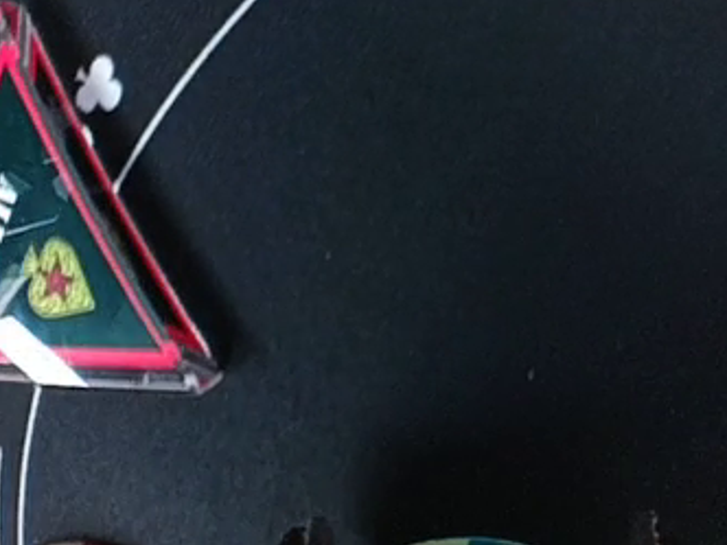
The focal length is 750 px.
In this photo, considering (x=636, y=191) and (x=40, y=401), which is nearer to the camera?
(x=636, y=191)

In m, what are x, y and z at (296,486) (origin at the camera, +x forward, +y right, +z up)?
(0.114, -0.011, -0.033)

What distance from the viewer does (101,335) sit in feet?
0.369

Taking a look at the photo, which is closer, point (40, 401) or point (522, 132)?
point (522, 132)

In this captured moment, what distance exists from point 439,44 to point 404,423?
0.055m

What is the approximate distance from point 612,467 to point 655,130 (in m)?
0.050

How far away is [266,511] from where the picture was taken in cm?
11.5

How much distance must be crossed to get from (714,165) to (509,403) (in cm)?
4.5

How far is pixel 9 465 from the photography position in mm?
125

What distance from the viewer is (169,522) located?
11.9 centimetres

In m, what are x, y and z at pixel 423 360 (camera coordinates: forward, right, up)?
(0.107, 0.009, -0.013)

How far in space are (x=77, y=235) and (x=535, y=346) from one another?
71mm

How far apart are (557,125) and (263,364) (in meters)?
0.055

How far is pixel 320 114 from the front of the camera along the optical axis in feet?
0.347

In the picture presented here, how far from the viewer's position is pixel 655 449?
0.102 m

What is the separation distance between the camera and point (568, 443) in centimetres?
10.5

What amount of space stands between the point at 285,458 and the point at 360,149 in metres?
0.048

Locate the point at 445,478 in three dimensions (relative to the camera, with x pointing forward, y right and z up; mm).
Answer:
(109, 12, -31)

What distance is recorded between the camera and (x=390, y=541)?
11.2cm

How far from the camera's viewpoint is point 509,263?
10.3cm
